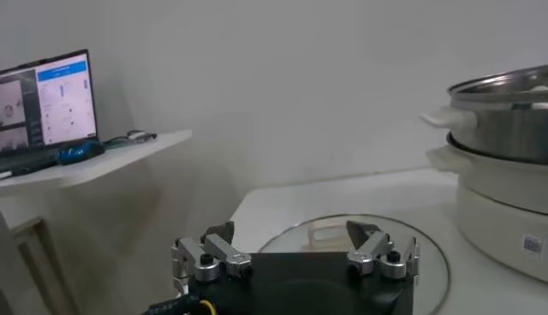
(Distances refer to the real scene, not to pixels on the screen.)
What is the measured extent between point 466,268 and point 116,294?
44.26 inches

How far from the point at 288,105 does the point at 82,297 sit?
1069 mm

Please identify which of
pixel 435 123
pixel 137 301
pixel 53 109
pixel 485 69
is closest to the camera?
pixel 435 123

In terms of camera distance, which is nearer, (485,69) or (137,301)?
(485,69)

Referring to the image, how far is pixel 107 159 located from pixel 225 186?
401 millimetres

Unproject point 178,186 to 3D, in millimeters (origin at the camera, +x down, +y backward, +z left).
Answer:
(79, -856, 299)

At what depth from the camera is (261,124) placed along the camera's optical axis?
0.759 metres

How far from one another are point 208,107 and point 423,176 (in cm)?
57.6

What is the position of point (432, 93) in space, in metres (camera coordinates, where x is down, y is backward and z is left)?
(-0.159, -0.667, -0.373)

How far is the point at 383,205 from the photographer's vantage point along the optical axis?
1.874 feet

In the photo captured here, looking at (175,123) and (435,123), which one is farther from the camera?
(175,123)

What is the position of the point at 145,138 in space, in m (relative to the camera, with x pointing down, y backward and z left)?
(-0.049, -0.626, 0.294)

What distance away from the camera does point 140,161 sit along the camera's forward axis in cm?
85.5

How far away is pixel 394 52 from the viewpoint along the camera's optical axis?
2.151 feet

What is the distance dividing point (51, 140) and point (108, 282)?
569mm

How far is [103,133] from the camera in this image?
0.849m

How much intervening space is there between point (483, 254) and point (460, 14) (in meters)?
0.519

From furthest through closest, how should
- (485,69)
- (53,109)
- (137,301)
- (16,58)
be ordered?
(137,301), (16,58), (53,109), (485,69)

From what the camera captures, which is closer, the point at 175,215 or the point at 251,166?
the point at 251,166

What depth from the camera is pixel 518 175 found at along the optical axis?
11.87 inches

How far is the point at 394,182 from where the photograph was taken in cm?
66.5

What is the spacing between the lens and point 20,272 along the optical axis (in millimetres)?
715

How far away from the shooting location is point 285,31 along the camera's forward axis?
683 millimetres
